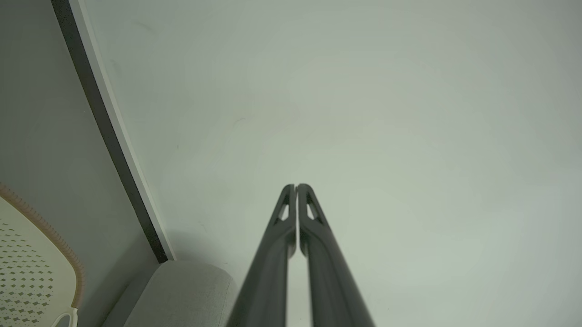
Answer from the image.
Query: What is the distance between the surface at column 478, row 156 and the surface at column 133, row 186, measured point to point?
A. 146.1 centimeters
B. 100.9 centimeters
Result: B
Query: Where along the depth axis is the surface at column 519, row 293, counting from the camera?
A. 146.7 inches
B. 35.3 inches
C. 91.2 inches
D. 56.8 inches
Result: B
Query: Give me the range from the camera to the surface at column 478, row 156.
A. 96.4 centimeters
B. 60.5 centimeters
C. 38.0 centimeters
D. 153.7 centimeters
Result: B
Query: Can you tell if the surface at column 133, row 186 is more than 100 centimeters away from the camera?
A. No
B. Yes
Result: A
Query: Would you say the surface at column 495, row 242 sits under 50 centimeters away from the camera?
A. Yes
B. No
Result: B
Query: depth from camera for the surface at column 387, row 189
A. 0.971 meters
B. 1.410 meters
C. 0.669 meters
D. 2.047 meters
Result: C
